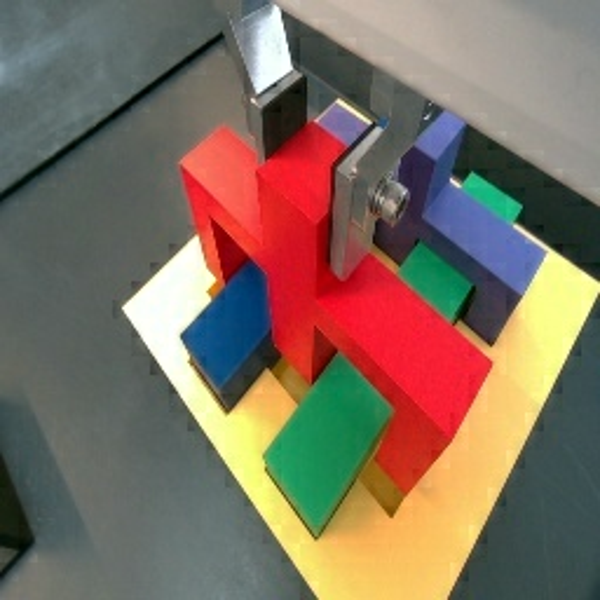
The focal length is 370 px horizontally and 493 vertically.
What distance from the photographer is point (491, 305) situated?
0.211 meters

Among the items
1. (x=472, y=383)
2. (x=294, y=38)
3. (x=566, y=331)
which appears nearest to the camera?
(x=472, y=383)

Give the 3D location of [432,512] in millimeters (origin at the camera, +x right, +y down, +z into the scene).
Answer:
(73, 84, 190)

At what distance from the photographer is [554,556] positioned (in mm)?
225

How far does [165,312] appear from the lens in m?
0.248

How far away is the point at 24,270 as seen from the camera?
33.7cm

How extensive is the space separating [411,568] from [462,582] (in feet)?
0.225

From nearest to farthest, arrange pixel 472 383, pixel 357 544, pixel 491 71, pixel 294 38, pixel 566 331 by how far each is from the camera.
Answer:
pixel 491 71 → pixel 472 383 → pixel 357 544 → pixel 566 331 → pixel 294 38

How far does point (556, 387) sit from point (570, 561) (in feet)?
0.286

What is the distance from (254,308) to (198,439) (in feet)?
0.331

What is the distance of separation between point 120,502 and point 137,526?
18 mm

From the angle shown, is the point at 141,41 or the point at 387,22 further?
the point at 141,41

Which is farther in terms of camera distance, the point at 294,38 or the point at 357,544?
the point at 294,38

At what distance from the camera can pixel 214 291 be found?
26.0cm

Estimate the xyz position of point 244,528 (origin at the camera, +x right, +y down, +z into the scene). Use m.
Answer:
(-0.032, 0.114, 0.241)

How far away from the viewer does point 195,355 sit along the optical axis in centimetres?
20.4

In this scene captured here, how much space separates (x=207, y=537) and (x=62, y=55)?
40.3cm

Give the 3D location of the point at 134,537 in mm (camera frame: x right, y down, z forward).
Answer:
(-106, 120, 243)

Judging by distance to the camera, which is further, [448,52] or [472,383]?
[472,383]

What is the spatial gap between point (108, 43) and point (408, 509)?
463 millimetres

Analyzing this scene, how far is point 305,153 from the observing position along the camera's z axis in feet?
0.469

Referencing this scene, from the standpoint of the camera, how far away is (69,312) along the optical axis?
0.316m

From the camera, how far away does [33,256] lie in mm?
344
